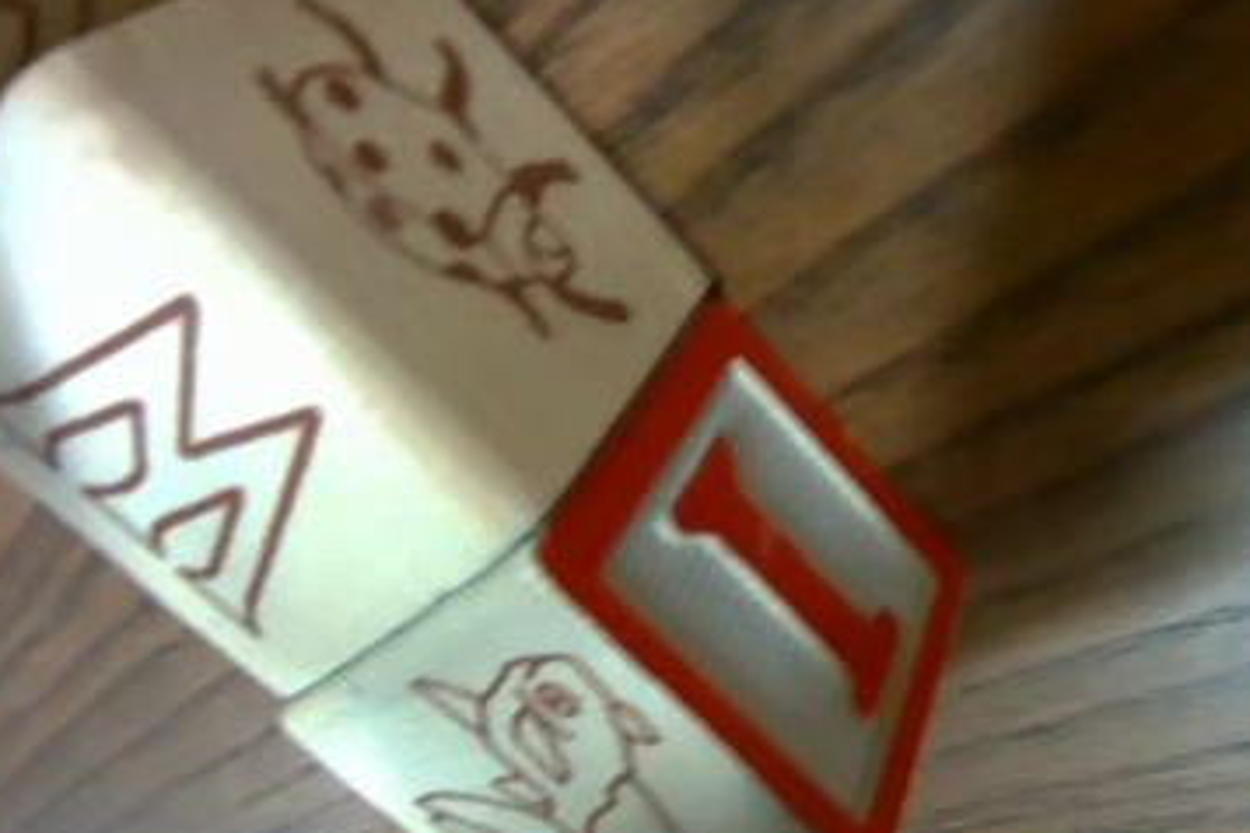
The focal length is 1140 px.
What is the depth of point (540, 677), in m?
0.066
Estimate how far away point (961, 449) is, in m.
0.082
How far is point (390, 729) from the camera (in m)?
0.072
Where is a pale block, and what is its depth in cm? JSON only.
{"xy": [309, 292], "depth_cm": 5.7}
